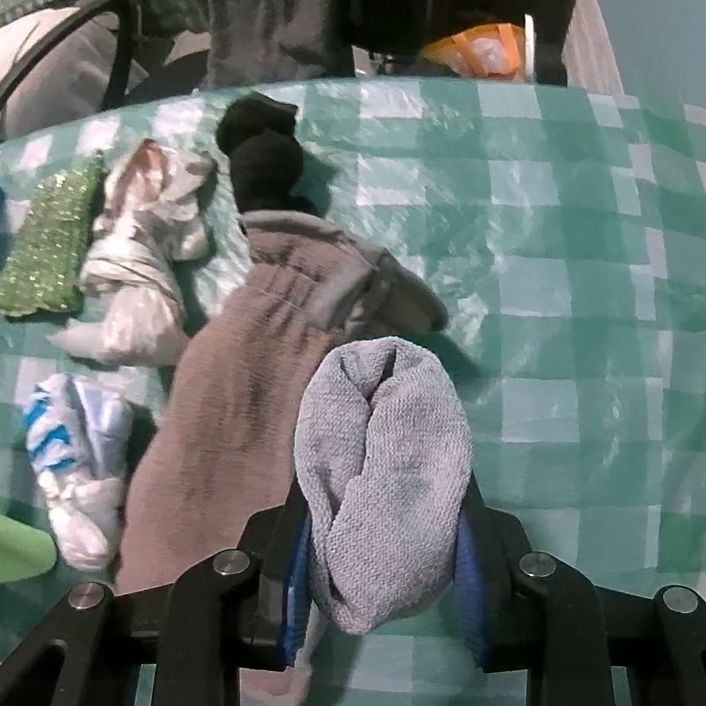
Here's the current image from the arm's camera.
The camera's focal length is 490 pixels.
Query: Give the depth of the grey towel at (383, 445) relative to the camera. (Unit: m)
Result: 0.105 m
Query: depth from camera for the green sparkly cloth at (48, 250)
(Unit: m)
Result: 0.239 m
Query: If you measured straight from the green sparkly cloth at (48, 250) to the grey towel at (383, 445) with a ruler, what would you get (m)?
Result: 0.258 m
Query: width check, the grey towel at (383, 445) vs 0.02 m: is it wider
(yes/no)
Result: yes
